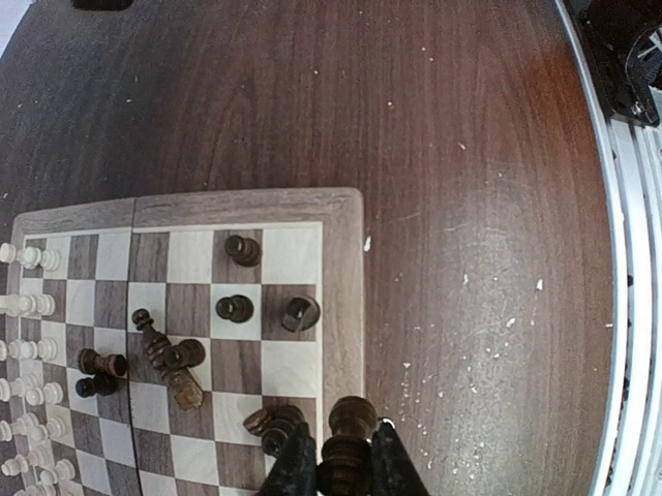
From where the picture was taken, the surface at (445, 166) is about 21.7 centimetres away.
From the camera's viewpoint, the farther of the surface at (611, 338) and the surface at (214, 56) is the surface at (214, 56).
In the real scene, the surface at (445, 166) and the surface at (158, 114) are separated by 21.9 centimetres, point to point.
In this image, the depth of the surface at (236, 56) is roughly 23.9 centimetres.
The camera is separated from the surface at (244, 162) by 22.3 centimetres.
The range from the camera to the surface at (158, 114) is 23.4 centimetres.
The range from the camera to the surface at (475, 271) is 20.6 centimetres.
